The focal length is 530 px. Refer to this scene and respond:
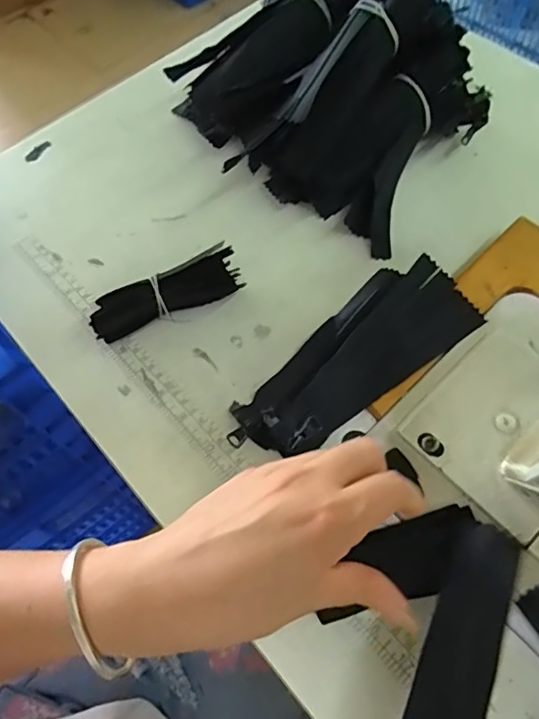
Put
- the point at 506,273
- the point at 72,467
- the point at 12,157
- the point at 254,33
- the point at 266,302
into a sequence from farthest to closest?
the point at 72,467 → the point at 12,157 → the point at 254,33 → the point at 266,302 → the point at 506,273

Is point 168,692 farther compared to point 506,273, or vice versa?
point 168,692

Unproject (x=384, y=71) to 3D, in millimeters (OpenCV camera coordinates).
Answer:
(92, -231, 428)

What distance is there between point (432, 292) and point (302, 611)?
0.241m

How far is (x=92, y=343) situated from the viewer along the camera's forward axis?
425 millimetres

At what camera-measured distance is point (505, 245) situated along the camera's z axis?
395mm

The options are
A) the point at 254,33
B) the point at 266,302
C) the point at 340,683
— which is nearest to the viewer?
the point at 340,683

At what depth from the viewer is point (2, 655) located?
246mm

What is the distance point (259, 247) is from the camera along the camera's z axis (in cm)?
44.8

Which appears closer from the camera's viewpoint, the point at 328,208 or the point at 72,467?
the point at 328,208

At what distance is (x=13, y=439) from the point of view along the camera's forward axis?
0.614 meters

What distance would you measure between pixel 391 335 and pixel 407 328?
0.014 meters

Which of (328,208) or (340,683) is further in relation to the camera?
(328,208)

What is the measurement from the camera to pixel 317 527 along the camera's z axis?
0.232m

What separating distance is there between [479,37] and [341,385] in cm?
30.9

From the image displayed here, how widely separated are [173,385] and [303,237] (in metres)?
0.167

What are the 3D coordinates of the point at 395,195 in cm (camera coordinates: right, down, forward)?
(10.9, -14.1, 45.8)

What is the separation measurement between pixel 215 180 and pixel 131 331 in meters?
0.173

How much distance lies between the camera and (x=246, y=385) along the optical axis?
396 millimetres

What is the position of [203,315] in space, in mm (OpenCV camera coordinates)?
(-53, -36, 429)

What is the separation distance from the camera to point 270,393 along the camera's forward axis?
384 mm

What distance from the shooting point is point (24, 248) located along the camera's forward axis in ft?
1.586

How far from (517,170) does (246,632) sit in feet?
1.446
